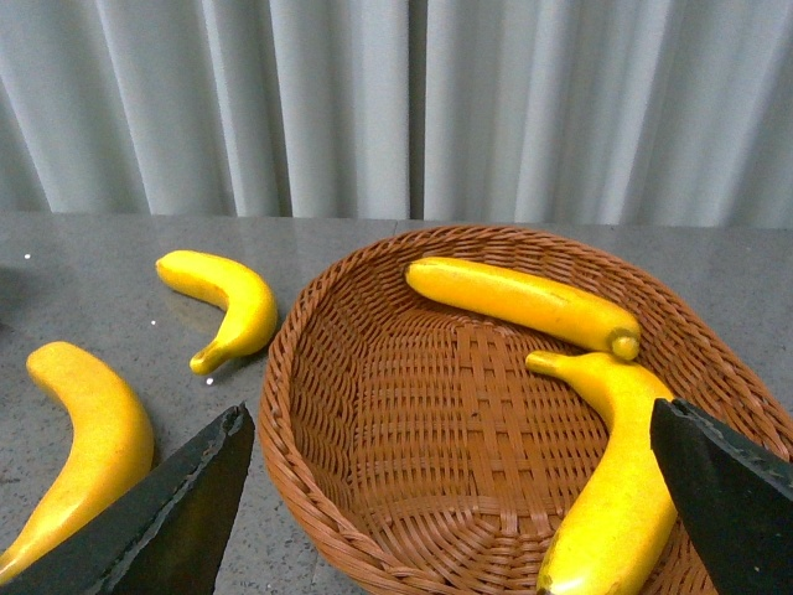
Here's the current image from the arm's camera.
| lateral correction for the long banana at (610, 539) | 7.4 cm right. |
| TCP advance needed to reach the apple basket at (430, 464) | 11.7 cm. |
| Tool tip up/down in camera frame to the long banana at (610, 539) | Down. |
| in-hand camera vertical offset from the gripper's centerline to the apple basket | 14.5 cm down. |
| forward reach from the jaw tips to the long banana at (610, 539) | 4.2 cm. |
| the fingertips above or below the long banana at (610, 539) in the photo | Above. |
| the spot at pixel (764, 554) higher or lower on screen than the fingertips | Lower. |
